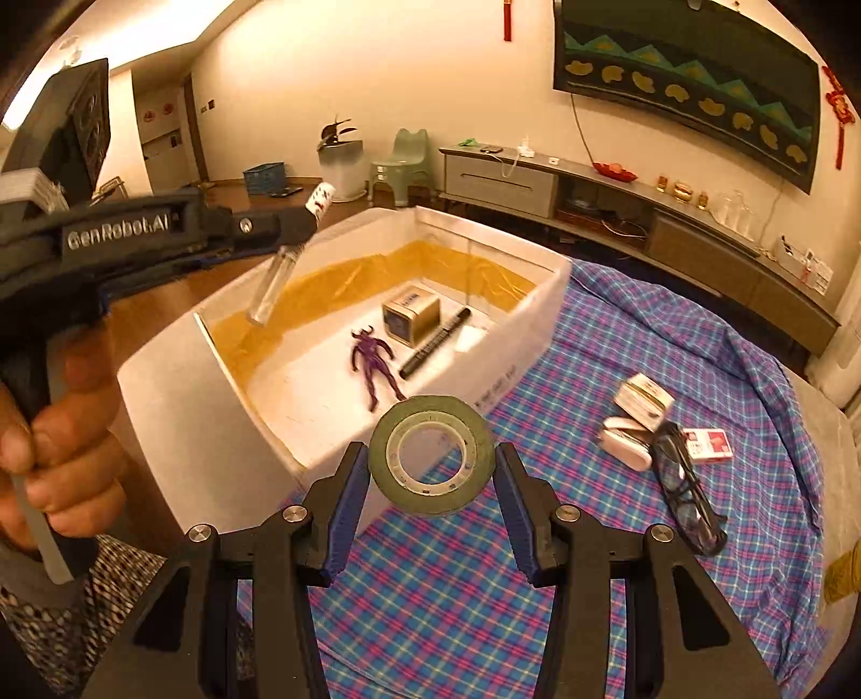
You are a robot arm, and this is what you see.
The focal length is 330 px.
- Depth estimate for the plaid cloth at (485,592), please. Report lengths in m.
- 0.200 meters
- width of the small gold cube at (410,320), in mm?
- 73 millimeters
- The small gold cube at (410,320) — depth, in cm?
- 35.4 centimeters
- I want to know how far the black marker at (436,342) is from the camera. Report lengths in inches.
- 14.7 inches
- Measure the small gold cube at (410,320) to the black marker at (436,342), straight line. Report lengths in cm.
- 4.0 centimeters
